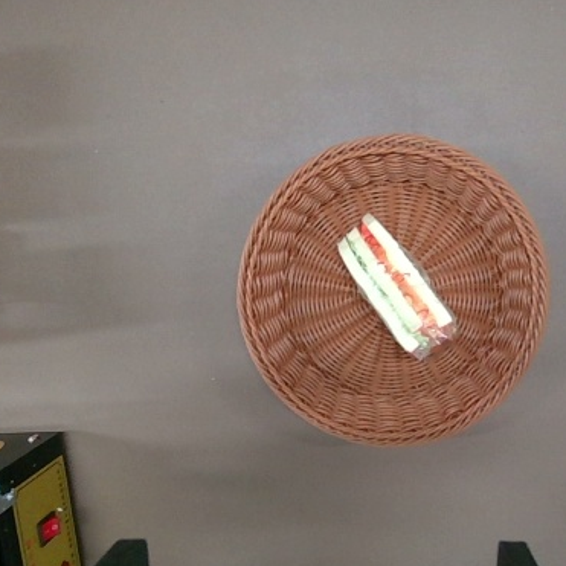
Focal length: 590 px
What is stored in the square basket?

The basket is round, not square, and it holds a wrapped sandwich.

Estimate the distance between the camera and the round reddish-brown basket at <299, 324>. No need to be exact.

61 cm

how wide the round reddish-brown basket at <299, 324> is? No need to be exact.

29 cm

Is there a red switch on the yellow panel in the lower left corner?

Yes, there is.

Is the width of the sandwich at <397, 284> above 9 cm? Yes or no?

no

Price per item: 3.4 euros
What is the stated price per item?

3.4 euros

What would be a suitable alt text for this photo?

A wrapped sandwich lies in a round woven basket on a grey surface.

